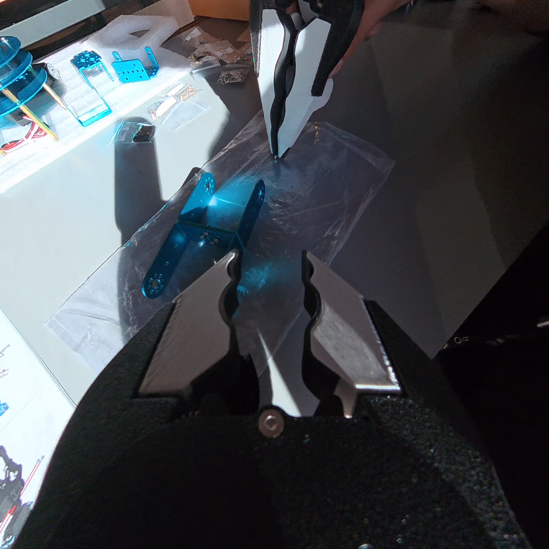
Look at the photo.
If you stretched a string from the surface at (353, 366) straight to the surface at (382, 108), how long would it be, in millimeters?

301 millimeters

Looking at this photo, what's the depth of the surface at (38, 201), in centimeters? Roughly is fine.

26 centimeters

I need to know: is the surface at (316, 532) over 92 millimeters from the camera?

no

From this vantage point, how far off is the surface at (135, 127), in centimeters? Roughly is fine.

30 centimeters

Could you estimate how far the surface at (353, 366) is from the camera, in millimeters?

68 millimeters

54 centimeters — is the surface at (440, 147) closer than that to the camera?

yes

